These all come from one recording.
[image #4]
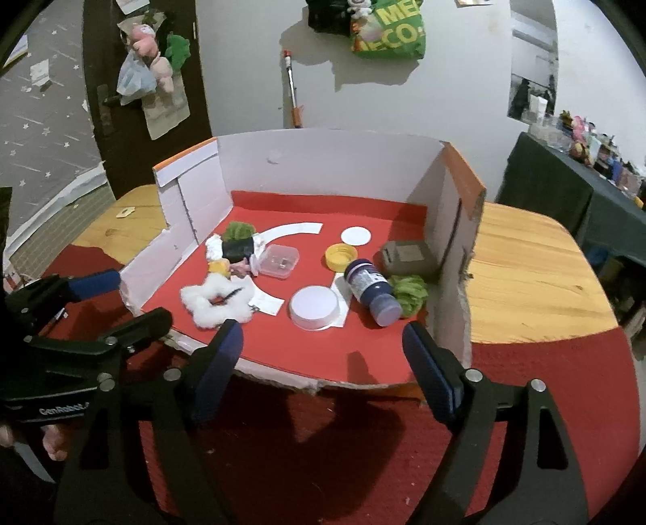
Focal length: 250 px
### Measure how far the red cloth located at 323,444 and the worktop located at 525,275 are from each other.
27.4 cm.

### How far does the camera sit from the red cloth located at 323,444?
12.3 cm.

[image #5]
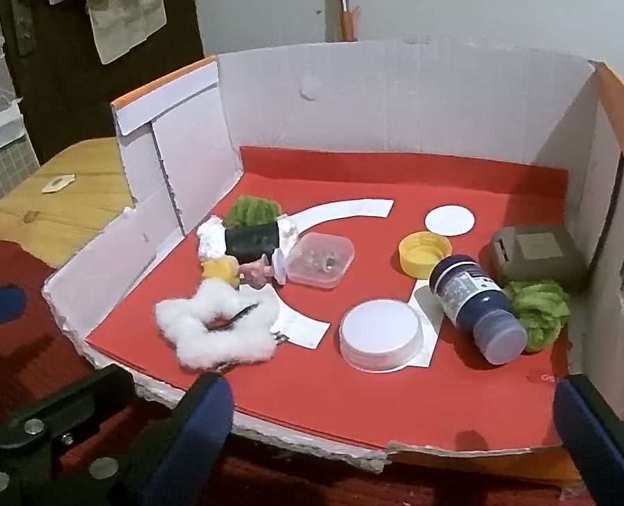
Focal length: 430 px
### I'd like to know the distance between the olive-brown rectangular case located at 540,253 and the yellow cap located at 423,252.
7.0 cm.

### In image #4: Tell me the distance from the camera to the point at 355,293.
19.2 cm.

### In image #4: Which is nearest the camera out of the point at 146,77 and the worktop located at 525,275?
The worktop located at 525,275.

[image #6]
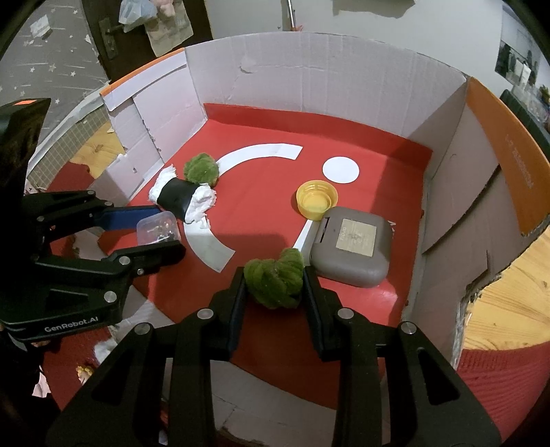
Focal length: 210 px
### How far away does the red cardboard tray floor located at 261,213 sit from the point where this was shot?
16.2 cm.

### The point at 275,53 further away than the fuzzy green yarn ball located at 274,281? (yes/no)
Yes.

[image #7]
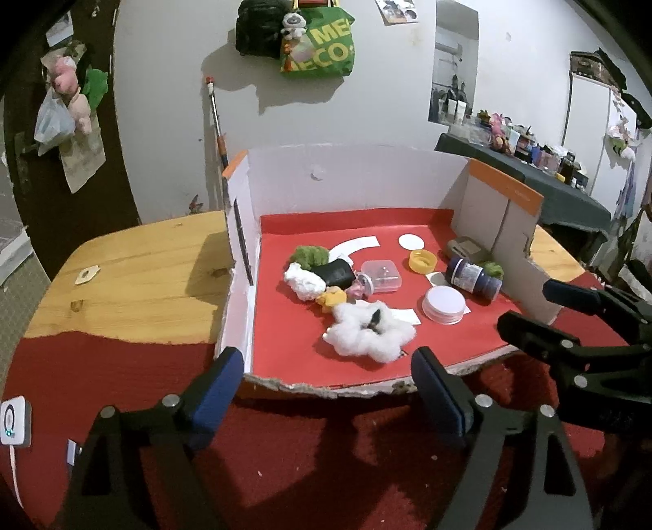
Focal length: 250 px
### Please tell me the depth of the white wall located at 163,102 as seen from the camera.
84.0 cm.

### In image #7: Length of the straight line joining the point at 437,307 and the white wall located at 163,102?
149.8 cm.

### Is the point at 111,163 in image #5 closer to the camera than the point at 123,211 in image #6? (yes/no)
No.

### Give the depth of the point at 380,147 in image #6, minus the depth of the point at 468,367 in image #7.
5.1 cm.

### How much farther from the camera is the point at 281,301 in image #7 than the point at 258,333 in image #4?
3.2 cm.

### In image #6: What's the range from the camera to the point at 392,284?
11.6 cm.

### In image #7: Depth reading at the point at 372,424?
14.0 cm.

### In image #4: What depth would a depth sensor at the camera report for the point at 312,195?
29.8 cm.

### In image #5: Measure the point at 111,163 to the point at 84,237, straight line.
16.7 cm.

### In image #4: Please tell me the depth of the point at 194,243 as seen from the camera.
28.0 cm.

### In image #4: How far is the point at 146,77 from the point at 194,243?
114.0 cm.

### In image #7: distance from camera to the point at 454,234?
30.9 cm.

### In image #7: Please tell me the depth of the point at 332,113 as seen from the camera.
105.1 cm.

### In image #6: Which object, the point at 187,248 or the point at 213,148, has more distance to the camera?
The point at 213,148.

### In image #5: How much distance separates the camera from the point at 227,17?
144.5 cm.

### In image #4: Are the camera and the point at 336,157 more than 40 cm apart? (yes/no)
No.

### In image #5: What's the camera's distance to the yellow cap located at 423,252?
24.7 cm.

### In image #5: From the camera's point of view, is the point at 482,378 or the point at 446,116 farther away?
The point at 446,116.

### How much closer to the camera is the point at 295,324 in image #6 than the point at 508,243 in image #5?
10.4 cm.

